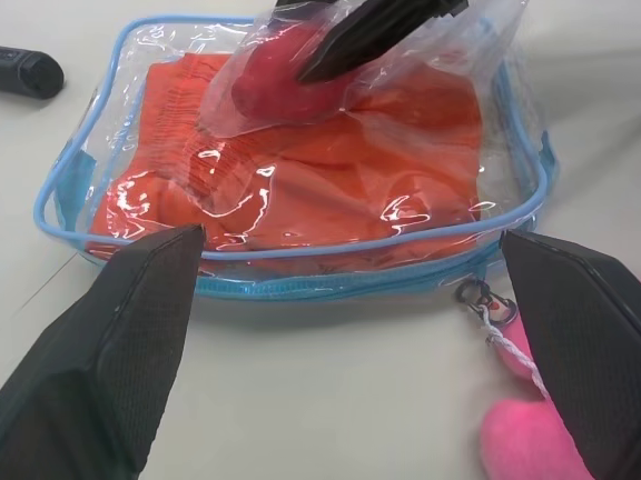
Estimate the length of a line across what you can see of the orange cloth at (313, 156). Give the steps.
Physical size ≈ 17.6 cm
Edge pixels: (137, 148), (478, 165)
Apparent size = sqrt((478 - 137)^2 + (165 - 148)^2) = 341 px
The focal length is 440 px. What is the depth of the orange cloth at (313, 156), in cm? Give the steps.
Distance from the camera = focal length * physical size / apparent size = 440 * 17.6 / 341 = 22.7 cm
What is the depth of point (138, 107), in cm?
28.5
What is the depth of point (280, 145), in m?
0.222
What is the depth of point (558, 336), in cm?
7.8
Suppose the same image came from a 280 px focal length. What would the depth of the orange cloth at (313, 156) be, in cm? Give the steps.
Distance from the camera = focal length * physical size / apparent size = 280 * 17.6 / 341 = 14.5 cm
